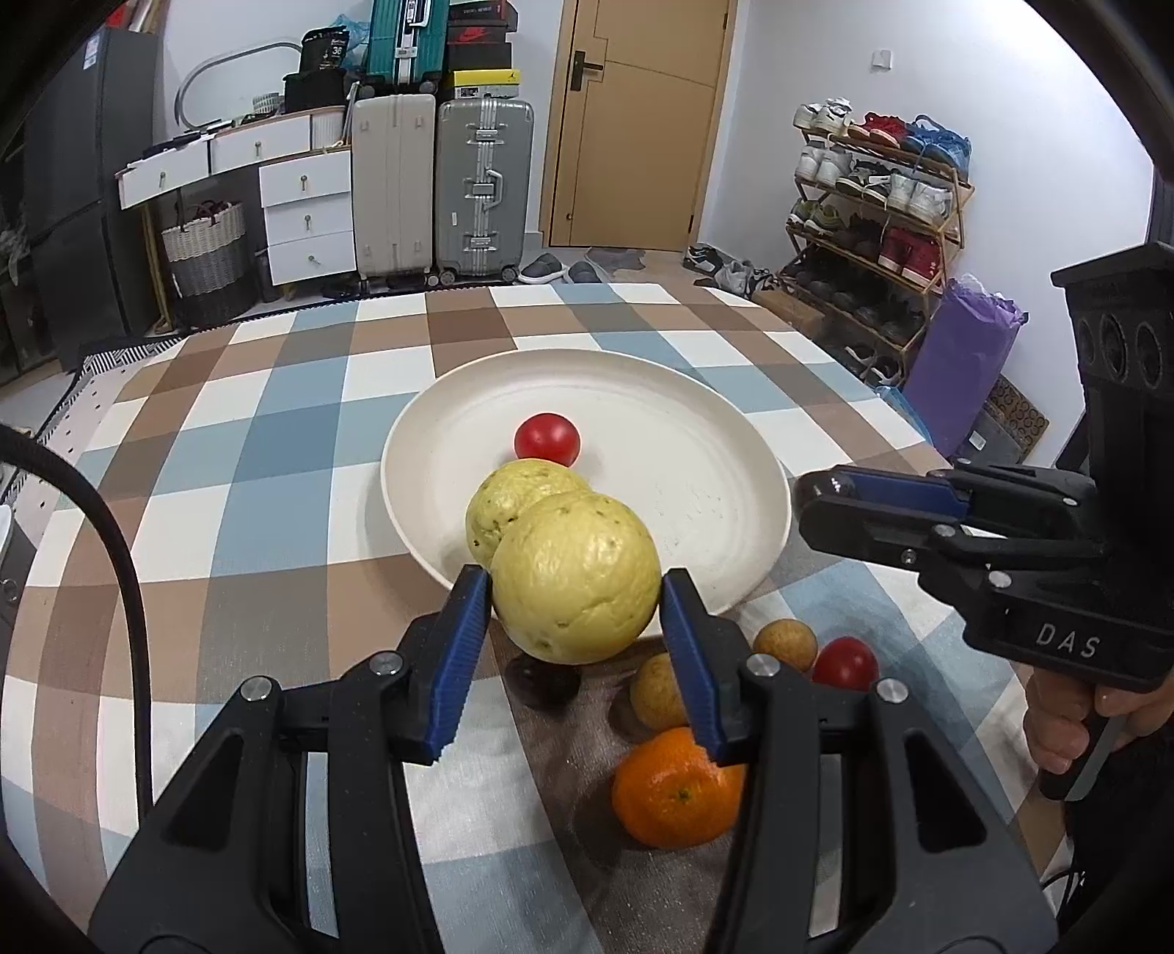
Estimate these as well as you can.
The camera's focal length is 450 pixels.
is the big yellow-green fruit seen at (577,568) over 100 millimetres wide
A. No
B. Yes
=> A
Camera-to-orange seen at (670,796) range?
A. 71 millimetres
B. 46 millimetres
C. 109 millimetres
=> C
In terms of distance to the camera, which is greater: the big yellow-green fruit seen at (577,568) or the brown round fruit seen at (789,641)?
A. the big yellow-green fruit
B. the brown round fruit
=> B
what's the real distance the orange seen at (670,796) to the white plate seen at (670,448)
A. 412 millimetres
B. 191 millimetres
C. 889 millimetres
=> B
